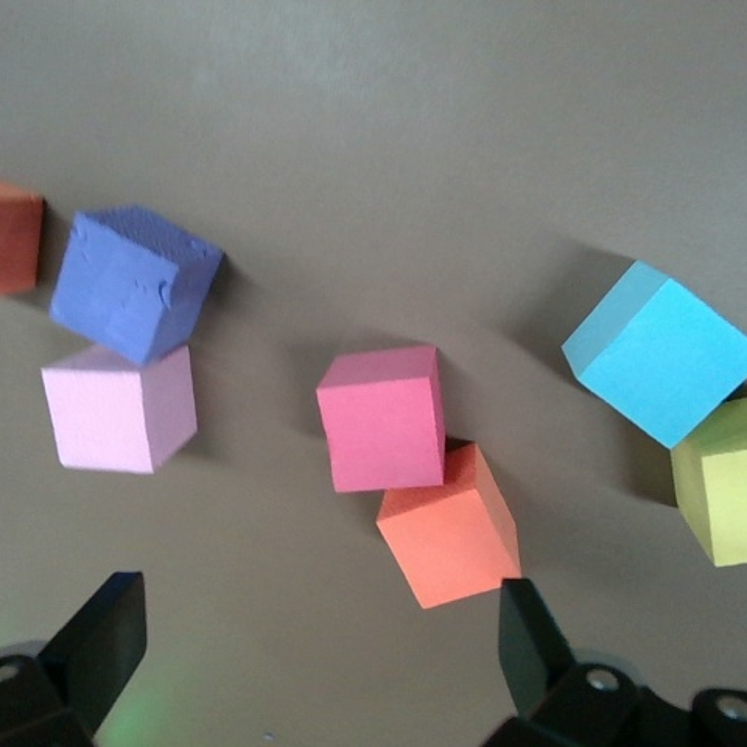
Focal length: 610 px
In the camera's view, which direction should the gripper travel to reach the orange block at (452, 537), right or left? right
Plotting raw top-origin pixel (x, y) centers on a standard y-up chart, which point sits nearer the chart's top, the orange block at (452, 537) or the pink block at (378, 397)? the orange block
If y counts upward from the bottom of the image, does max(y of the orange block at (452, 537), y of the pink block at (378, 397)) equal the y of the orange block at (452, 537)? no
